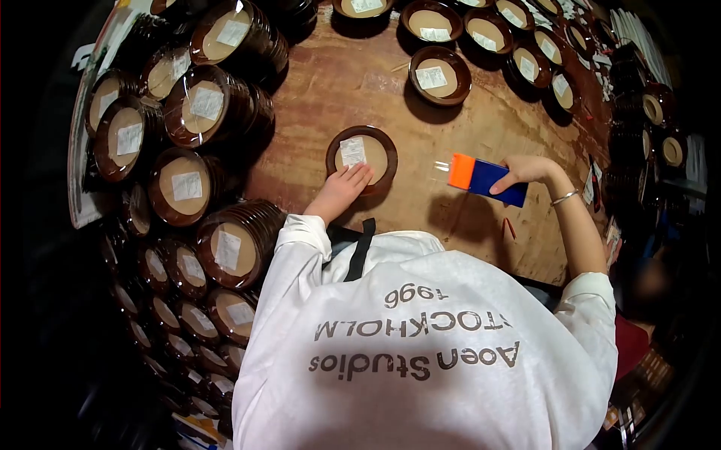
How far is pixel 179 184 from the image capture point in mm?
315

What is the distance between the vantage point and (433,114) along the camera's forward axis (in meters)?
0.486

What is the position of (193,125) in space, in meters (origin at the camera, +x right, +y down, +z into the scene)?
(-0.318, -0.182, 0.287)

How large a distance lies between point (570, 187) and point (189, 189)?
0.656 metres

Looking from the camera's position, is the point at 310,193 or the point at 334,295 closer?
the point at 334,295

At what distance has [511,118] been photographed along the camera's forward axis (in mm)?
491

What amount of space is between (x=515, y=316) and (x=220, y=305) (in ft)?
1.732

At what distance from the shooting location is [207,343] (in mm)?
425

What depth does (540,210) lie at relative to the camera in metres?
0.568

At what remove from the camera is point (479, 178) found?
0.351m

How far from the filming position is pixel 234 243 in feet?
1.229

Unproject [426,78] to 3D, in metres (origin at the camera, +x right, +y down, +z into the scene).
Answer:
(0.121, -0.332, 0.426)

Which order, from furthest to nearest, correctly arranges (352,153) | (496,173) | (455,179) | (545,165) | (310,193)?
(310,193), (352,153), (455,179), (496,173), (545,165)

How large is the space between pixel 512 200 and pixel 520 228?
308mm

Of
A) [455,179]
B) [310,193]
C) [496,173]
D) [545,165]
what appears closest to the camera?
[545,165]

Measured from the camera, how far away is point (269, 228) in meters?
0.414

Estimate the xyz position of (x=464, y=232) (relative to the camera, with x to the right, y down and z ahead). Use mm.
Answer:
(243, 14, 573)

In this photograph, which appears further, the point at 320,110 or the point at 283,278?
the point at 320,110

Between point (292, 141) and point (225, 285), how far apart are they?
0.357 metres

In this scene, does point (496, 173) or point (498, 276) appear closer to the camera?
point (498, 276)

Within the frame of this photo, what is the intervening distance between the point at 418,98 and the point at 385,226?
32.2 cm

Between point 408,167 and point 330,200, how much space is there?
0.209 m

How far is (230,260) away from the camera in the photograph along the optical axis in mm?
382
